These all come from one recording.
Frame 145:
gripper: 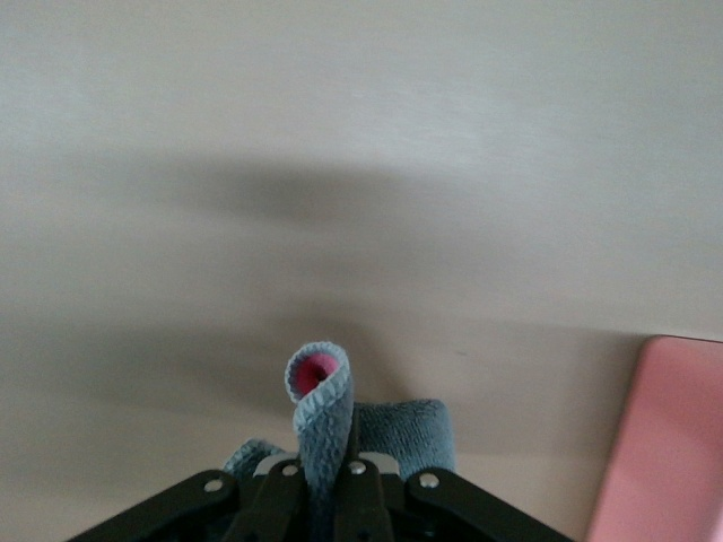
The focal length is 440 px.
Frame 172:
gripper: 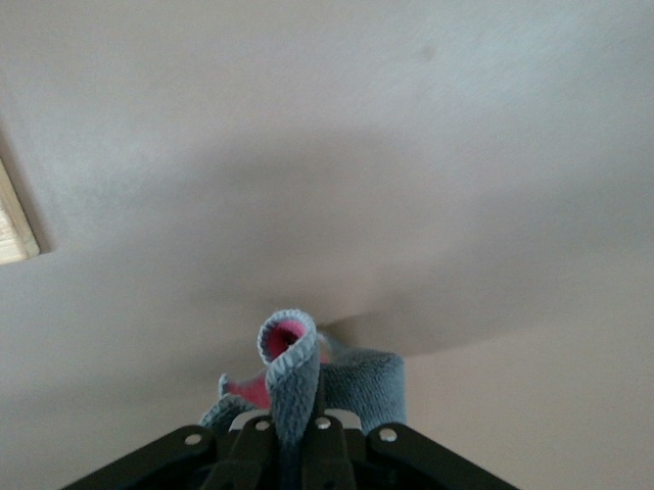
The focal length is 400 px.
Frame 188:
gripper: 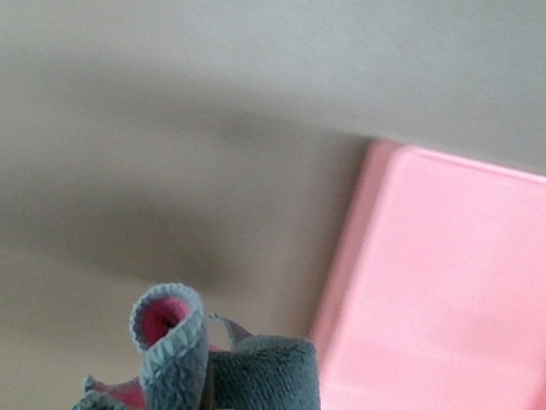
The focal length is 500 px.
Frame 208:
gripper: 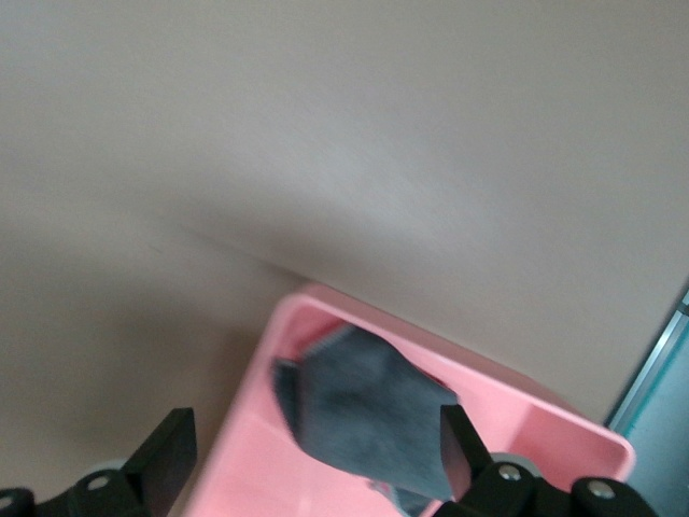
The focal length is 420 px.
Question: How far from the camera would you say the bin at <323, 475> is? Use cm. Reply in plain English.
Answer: The bin at <323, 475> sits about 35.8 cm away.

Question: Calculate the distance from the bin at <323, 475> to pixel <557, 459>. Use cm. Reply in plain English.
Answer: ~18.8 cm

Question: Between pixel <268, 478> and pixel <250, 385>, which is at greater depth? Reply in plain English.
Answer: It would be pixel <268, 478>.

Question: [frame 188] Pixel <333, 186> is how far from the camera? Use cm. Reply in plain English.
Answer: The camera is 44.2 cm from pixel <333, 186>.

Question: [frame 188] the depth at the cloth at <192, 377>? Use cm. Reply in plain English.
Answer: About 12.0 cm from the camera.

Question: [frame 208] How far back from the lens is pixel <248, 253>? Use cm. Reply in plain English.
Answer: It's 33.7 cm away.

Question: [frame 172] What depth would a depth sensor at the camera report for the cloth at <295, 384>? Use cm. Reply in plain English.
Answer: The camera is 11.7 cm from the cloth at <295, 384>.

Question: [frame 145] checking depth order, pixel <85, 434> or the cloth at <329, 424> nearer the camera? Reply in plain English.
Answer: Closer: the cloth at <329, 424>

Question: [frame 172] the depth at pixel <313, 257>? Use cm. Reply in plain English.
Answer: It's roughly 30.5 cm from the lens.

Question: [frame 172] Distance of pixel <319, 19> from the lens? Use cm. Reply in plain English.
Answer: Pixel <319, 19> sits about 25.6 cm away.

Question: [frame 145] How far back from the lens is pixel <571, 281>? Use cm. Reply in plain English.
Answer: Roughly 28.5 cm from the viewpoint.

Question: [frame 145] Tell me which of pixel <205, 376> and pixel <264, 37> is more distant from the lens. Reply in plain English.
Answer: Pixel <205, 376> is the farther one.

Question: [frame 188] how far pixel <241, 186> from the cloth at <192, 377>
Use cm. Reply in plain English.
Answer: roughly 32.6 cm

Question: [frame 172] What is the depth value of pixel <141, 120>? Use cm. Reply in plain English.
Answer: Approximately 28.4 cm.

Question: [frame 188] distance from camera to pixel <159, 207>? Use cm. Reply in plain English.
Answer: It's about 44.3 cm away.

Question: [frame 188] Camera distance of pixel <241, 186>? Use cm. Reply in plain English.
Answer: About 44.0 cm from the camera.

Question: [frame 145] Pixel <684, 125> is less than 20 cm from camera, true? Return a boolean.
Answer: False

